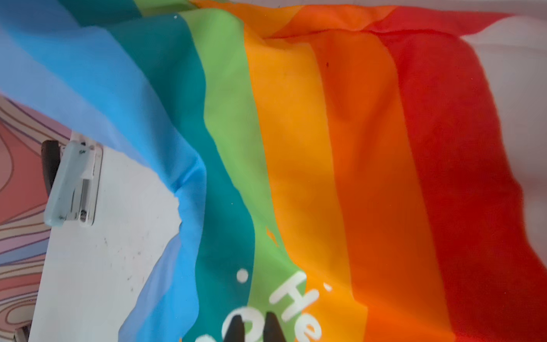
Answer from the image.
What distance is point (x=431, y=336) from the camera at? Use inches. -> The depth is 4.9 in.
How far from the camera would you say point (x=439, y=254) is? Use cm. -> The depth is 12.6 cm.
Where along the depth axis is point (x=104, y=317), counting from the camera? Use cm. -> It's about 29.2 cm away.
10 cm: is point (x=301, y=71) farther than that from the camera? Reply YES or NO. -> YES
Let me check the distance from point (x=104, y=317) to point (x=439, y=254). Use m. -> Close to 0.348 m.
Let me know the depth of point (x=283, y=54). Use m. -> 0.143 m from the camera.
